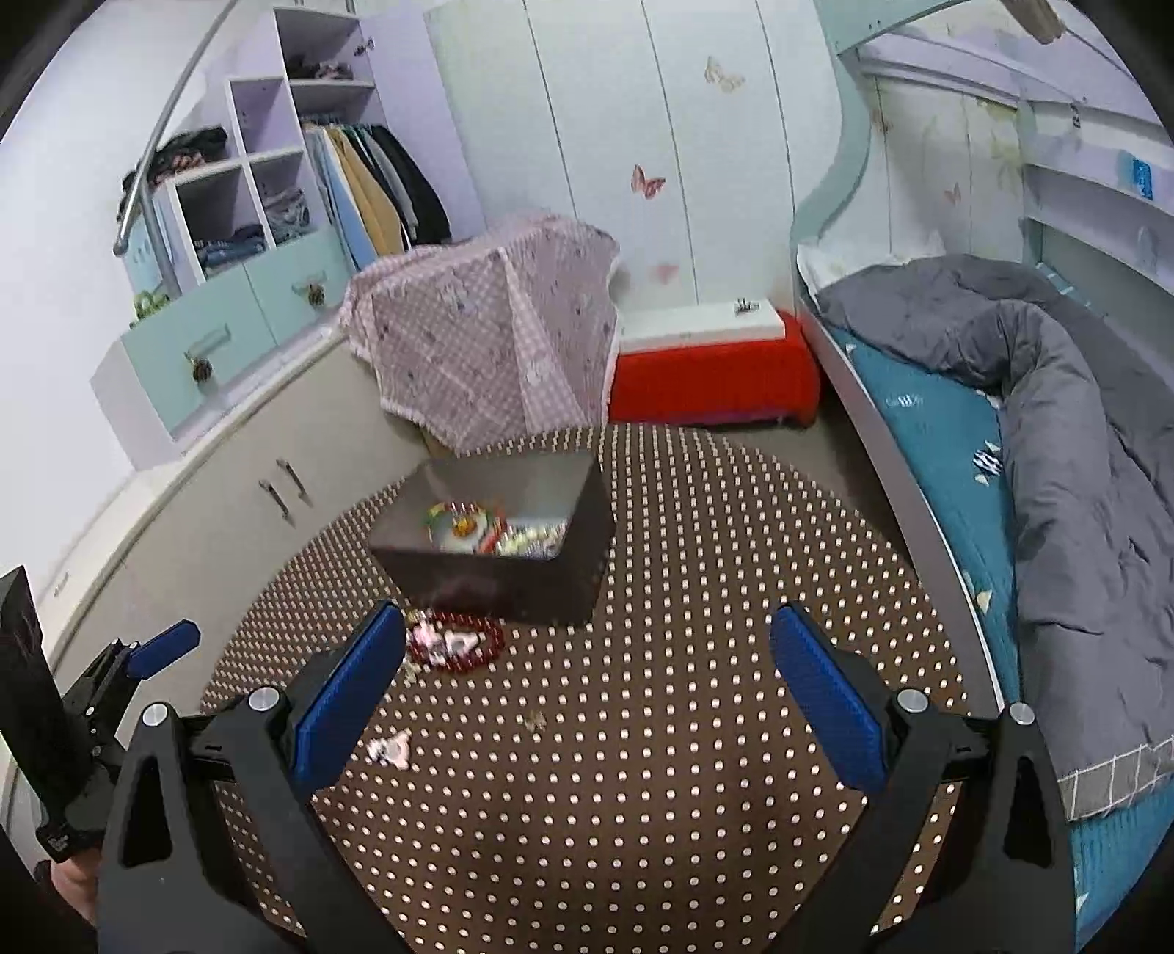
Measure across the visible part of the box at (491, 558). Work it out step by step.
Physical span ≈ 10.9 cm
Endpoints: (491, 456), (491, 617)
Span in pixels = 617 − 456 = 161 px
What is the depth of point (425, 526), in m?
0.27
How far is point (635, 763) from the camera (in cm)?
19.1
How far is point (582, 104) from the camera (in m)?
1.15
